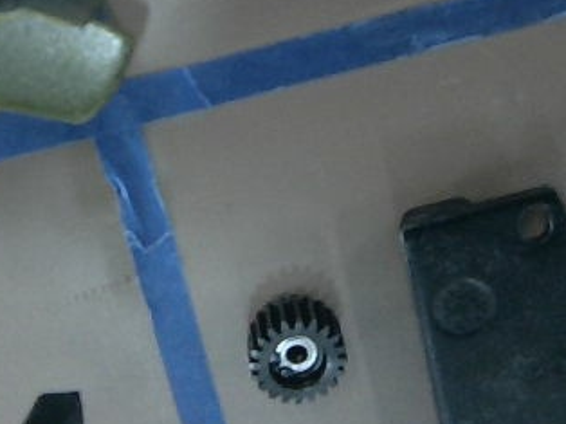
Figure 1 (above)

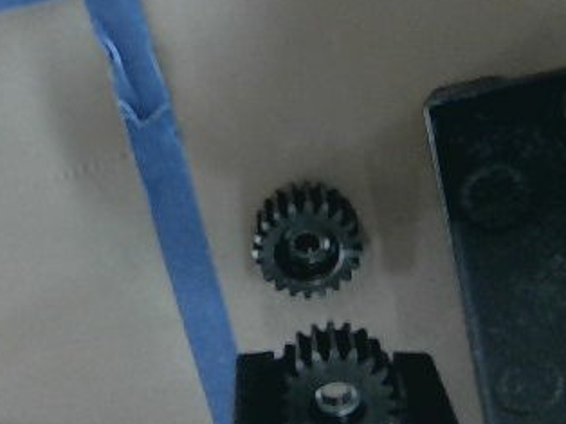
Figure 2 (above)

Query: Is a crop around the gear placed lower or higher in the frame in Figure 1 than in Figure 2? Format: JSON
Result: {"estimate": "lower"}
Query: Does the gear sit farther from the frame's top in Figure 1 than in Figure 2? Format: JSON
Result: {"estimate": "yes"}
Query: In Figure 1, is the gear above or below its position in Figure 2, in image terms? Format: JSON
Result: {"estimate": "below"}
